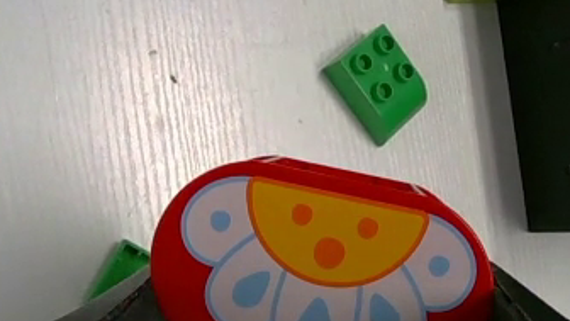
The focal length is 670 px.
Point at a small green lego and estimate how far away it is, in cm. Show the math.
Location: (375, 78)
Endpoints: (353, 48), (407, 120)
Size in the image = √((407 − 353)² + (120 − 48)²) = 90 px
Actual size ≈ 4.4 cm
Depth = focal length × actual size ÷ size in the image = 670 × 4.4 ÷ 90 = 32.8 cm
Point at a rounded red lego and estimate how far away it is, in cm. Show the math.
Location: (333, 279)
Endpoints: (152, 246), (489, 319)
Size in the image = √((489 − 152)² + (319 − 246)²) = 345 px
Actual size ≈ 6.3 cm
Depth = focal length × actual size ÷ size in the image = 670 × 6.3 ÷ 345 = 12.2 cm
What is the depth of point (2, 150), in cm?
25.3
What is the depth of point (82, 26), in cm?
26.9
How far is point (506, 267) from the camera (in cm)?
36.4
